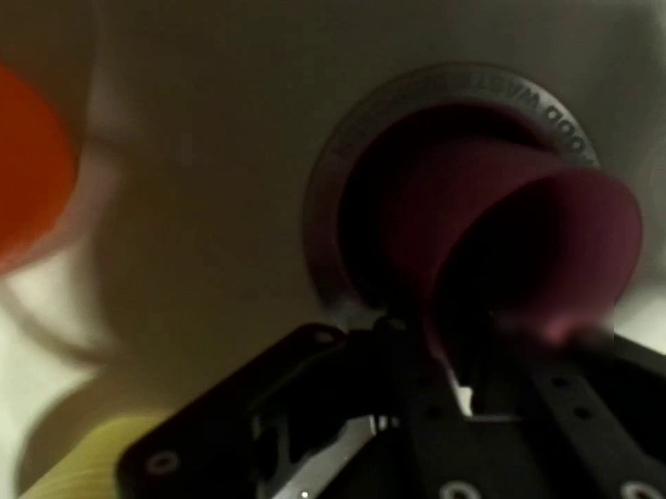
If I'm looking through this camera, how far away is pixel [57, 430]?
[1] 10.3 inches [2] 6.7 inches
[2]
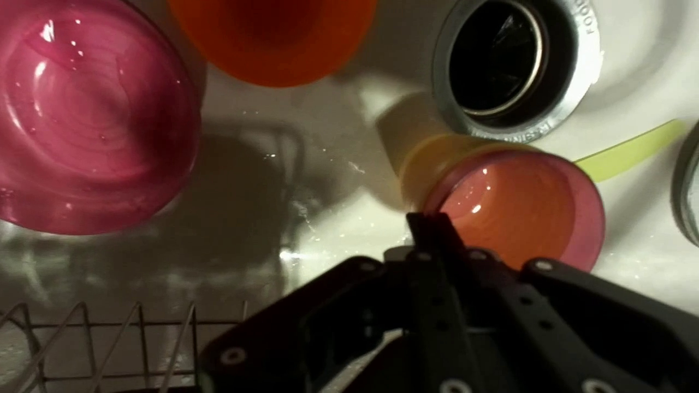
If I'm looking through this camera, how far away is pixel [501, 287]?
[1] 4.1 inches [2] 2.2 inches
[1]
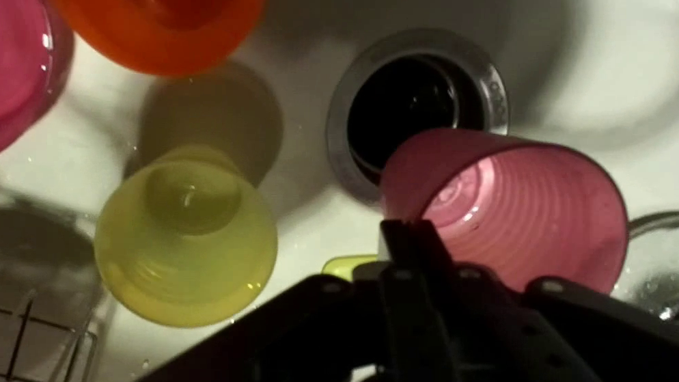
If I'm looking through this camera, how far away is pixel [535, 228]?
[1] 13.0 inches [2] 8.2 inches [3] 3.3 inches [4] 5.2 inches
[2]
